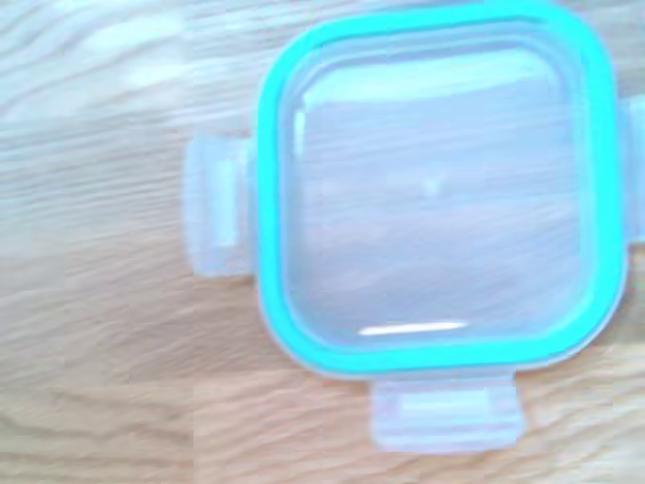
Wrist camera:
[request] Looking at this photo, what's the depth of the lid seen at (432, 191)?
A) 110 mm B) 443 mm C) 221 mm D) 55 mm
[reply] C
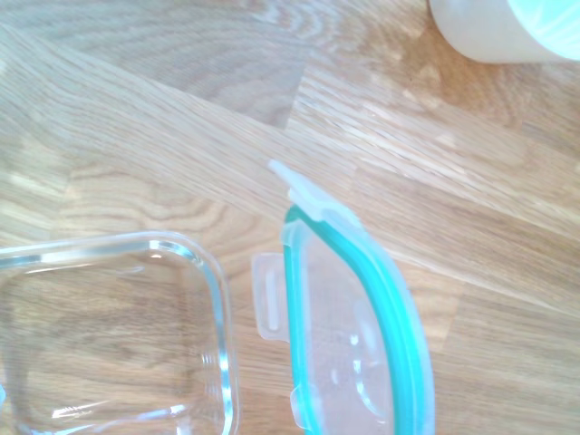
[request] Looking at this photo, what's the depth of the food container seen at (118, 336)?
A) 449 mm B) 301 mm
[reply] B
